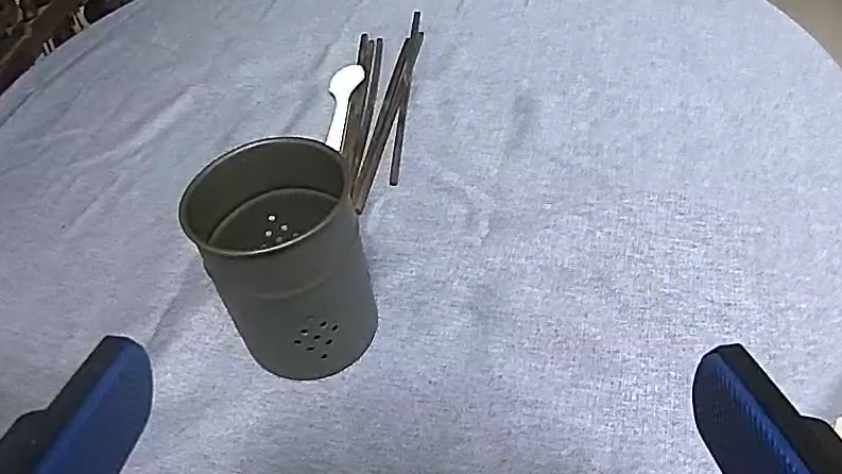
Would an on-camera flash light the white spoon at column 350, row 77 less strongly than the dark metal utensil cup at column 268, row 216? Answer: yes
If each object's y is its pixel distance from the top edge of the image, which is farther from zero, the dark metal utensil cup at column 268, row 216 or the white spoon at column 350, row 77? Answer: the dark metal utensil cup
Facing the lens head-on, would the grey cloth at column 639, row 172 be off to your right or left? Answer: left
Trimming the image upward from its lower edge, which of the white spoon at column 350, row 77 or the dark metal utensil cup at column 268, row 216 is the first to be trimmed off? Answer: the dark metal utensil cup
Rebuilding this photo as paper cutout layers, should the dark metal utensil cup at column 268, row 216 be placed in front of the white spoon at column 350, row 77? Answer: yes
